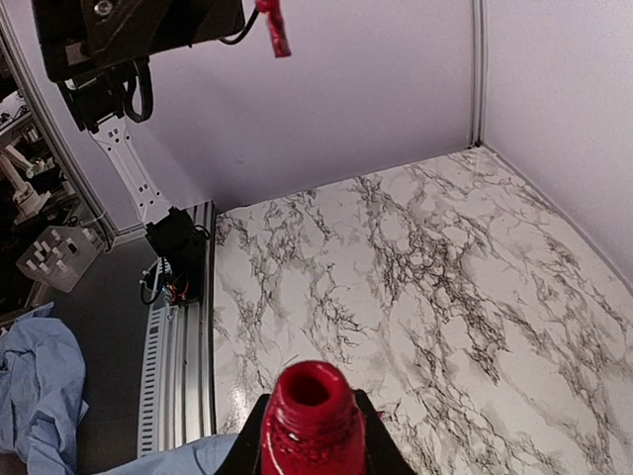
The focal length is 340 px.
For this image, determine the depth of pixel x=428, y=422. Use m.
about 0.366 m
depth of pixel x=58, y=212
Use m.
about 1.081 m
Which sits further from the lens, pixel x=366, y=363 or pixel x=464, y=266?
pixel x=464, y=266
Next, the distance between pixel x=598, y=183 and pixel x=58, y=212. Use m.
about 1.626 m
whats closer to the camera pixel x=501, y=264 or pixel x=198, y=179
pixel x=501, y=264
Camera distance of pixel x=598, y=183 in m?
about 0.470 m
